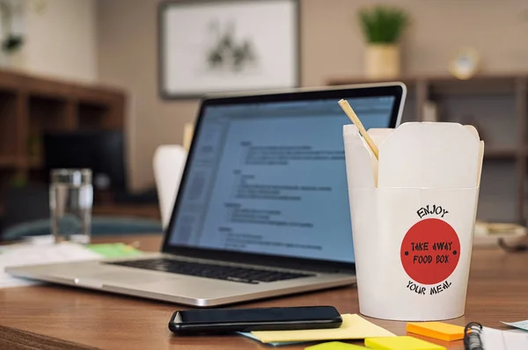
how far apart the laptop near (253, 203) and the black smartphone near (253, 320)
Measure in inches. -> 14.8
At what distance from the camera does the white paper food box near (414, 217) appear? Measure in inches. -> 37.6
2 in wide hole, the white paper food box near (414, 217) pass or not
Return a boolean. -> False
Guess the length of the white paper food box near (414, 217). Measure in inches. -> 6.2
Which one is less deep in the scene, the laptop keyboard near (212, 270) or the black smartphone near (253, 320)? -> black smartphone
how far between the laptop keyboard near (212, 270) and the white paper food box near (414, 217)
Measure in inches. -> 12.1
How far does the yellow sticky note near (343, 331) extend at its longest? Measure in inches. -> 4.1
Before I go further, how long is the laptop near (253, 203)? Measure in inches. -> 14.5
